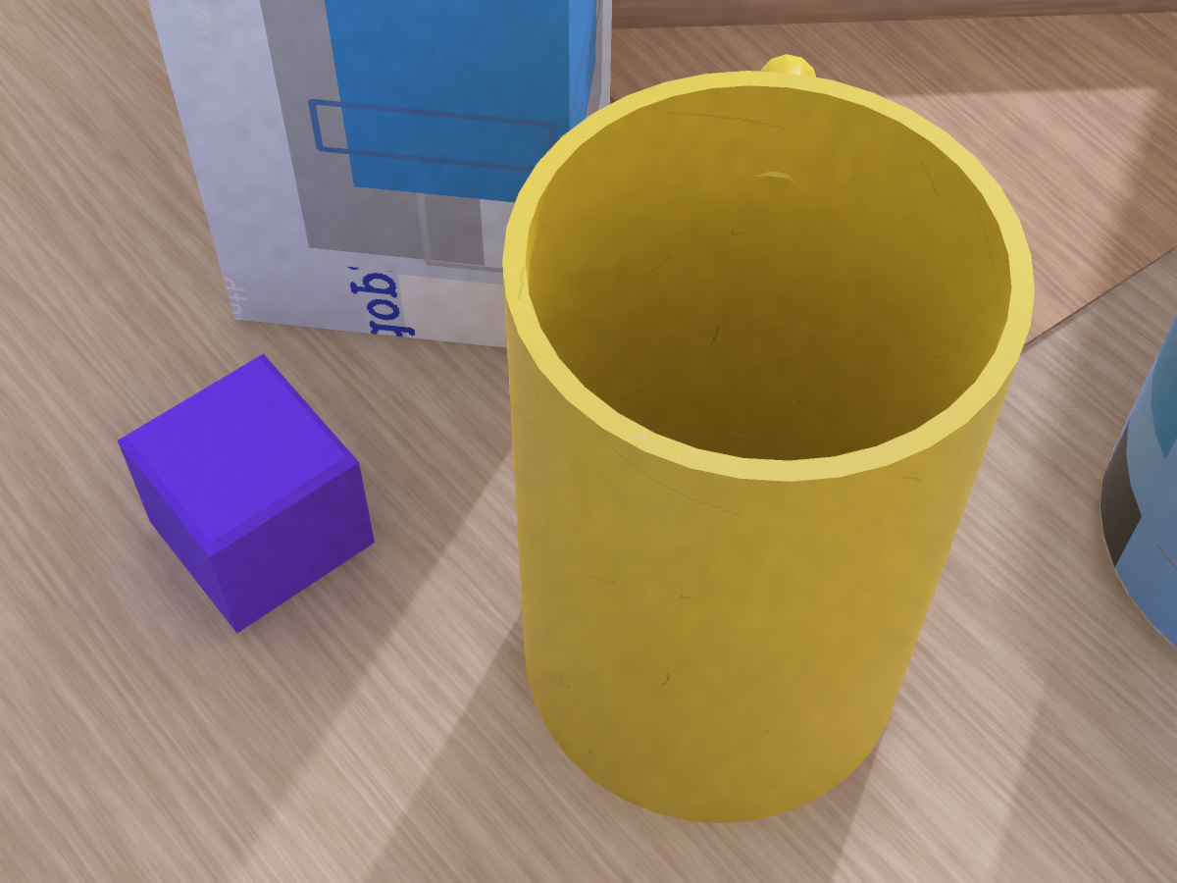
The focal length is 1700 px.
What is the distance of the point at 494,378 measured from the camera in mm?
350

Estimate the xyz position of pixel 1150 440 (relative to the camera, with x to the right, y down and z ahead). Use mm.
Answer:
(99, 0, 298)

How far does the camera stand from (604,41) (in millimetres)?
353

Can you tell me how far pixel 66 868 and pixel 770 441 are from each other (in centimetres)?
14.5

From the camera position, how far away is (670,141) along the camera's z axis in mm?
249

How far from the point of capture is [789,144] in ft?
0.825

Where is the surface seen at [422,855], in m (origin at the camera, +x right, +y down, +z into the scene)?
(-0.029, 0.071, 0.294)

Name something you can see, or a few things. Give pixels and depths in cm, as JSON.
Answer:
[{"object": "cube", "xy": [250, 491], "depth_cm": 29.8}]

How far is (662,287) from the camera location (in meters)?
0.277

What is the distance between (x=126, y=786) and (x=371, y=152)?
0.122 m

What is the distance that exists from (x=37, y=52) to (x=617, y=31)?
0.138 metres

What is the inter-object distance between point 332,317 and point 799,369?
0.355ft

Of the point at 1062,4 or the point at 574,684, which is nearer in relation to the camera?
the point at 574,684

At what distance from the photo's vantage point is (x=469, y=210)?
12.58 inches

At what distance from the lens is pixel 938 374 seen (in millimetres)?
262

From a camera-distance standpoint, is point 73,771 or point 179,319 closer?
point 73,771

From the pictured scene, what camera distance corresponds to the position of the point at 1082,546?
0.329m

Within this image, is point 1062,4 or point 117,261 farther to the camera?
point 1062,4
